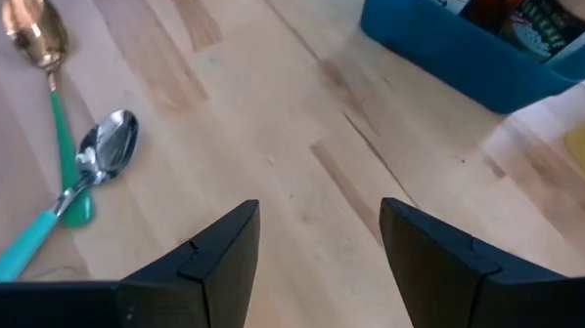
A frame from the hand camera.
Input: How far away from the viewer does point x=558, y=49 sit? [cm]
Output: 24 cm
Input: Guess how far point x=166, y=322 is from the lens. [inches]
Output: 2 in
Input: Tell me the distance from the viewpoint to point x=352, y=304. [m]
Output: 0.22 m
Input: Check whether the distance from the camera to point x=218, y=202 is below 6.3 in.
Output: no
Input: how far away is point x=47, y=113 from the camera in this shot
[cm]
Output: 25 cm
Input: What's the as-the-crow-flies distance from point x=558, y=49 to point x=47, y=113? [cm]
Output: 40 cm
